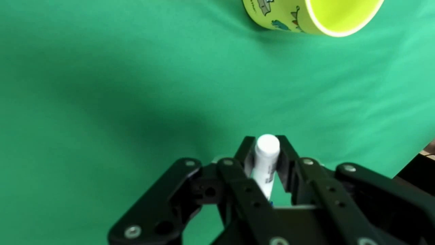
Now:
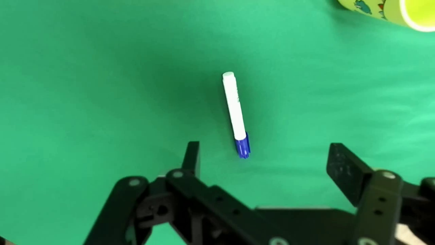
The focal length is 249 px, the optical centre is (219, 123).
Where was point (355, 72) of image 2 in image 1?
[298, 84]
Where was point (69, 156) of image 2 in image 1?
out of view
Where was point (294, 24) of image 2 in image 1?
[222, 56]
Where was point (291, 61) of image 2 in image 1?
[232, 91]
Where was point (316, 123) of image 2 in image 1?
hidden
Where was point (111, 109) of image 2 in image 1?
[50, 198]
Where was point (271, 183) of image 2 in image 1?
hidden
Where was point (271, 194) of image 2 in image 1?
hidden
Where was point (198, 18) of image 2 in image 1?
[120, 76]
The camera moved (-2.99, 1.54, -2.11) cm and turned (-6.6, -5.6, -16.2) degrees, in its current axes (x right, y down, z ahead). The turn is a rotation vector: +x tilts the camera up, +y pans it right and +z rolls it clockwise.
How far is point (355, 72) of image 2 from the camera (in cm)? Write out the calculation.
Match in image 1: (298, 84)
Lens distortion: small
With the camera's turn undone = (298, 84) rotated by (6.6, 5.6, 16.2) degrees = (340, 81)
Disparity in x = 340 - 355 = -15 px
Pixels from centre = 340 - 219 = 121 px
Depth = (focal length * move right - pixels from centre * move ahead) / disparity = (249 * (-2.99) - 121 * (-2.11)) / (-15) = (-744.51 - (-255.31)) / (-15) = -489.2 / (-15) = 32.6 cm
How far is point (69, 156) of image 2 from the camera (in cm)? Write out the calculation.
Match in image 1: out of view, so can't triangulate
Depth by eye: about 32.3 cm
